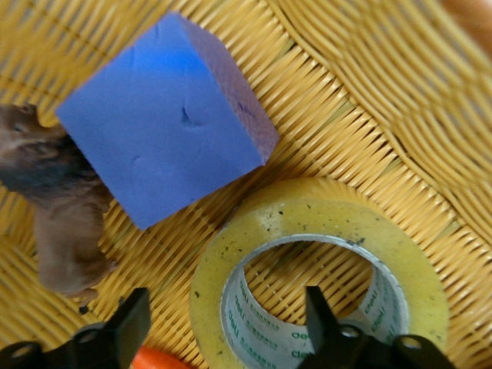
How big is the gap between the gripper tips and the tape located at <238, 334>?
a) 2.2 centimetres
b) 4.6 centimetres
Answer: a) 2.2 centimetres
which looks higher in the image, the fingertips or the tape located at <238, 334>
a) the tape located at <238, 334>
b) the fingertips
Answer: b) the fingertips
